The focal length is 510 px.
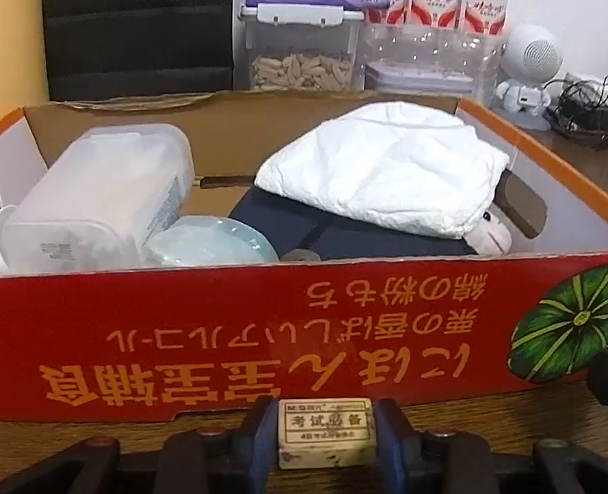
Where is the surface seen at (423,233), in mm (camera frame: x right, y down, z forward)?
(46, -5, 196)

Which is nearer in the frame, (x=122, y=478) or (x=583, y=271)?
(x=122, y=478)

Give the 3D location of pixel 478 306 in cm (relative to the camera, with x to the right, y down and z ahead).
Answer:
(5.8, 1.9, 16.4)

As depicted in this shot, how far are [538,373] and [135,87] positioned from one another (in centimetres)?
43.9

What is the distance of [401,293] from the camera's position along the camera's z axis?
156 millimetres

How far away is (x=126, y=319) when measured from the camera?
14.8 cm

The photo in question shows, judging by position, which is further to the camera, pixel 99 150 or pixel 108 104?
pixel 108 104

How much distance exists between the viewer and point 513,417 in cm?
18.5

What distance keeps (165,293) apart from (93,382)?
49mm

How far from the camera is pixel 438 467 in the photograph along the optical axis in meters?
0.094

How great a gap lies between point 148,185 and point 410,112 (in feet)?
0.418

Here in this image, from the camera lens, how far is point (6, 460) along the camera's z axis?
154 mm

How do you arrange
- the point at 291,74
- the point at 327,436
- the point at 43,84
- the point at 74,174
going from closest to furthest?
the point at 327,436
the point at 74,174
the point at 43,84
the point at 291,74

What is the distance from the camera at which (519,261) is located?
156 mm

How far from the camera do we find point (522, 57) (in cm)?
55.3

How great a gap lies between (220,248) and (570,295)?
131mm

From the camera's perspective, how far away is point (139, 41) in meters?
0.452
